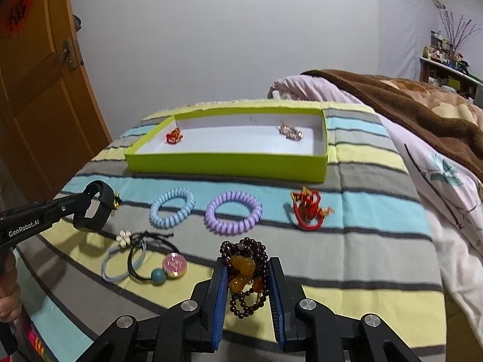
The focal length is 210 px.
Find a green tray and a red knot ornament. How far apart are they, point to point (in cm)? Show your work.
Green tray: at (226, 167), depth ~ 24.0 cm
Red knot ornament: at (308, 208), depth ~ 18.3 cm
Gap in the image plane ~ 9.1 cm
Depth gap = 24.0 - 18.3 = 5.7 cm
Distance = sqrt(gap in the image plane**2 + depth gap**2) = sqrt(9.1**2 + 5.7**2) = 10.7 cm
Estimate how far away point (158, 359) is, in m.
0.049
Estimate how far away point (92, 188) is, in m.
0.184
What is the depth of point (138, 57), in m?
0.924
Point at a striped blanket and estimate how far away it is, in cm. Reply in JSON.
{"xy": [369, 241], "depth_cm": 15.9}
